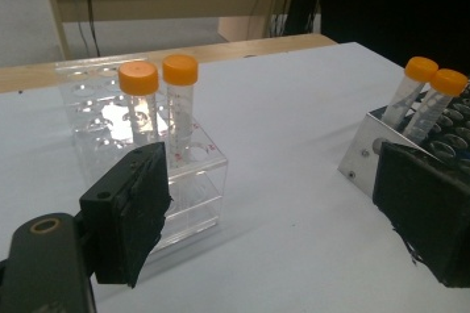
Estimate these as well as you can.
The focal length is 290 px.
The orange cap near column 138, row 79 measures 0.020 m across.
In this photo, of the orange cap near column 138, row 79 and the orange-capped tube near column 421, row 67, the one closer to the camera is the orange cap.
